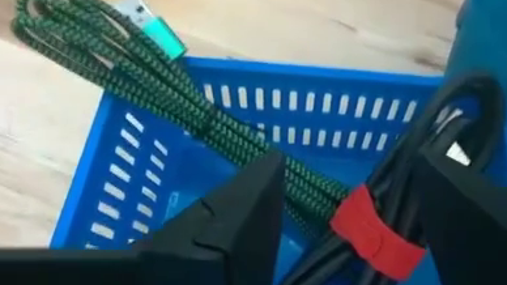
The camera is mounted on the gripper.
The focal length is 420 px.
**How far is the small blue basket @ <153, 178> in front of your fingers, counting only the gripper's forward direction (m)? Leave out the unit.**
0.063

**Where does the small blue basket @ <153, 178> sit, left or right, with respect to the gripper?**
left

